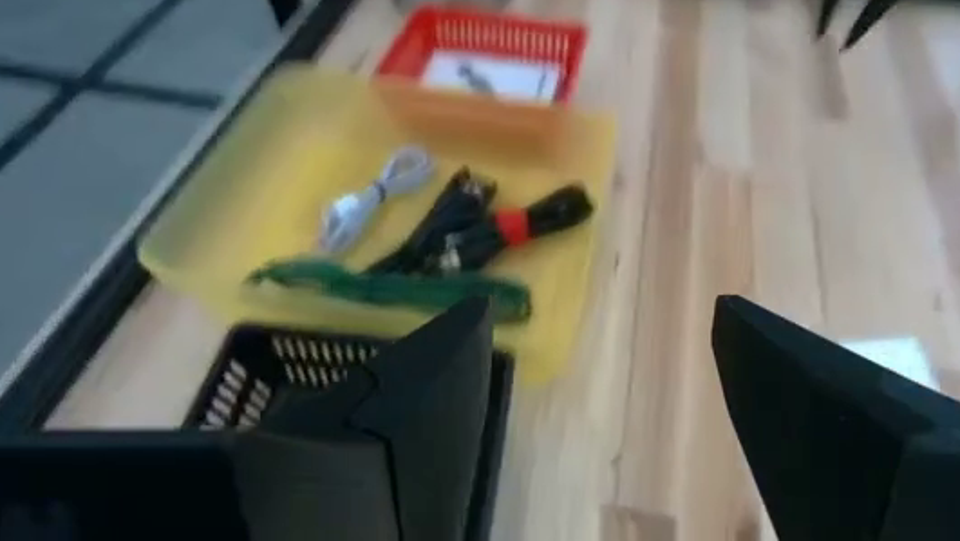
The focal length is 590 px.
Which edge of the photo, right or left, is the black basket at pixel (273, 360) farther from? right
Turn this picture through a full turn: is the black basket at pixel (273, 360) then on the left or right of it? left
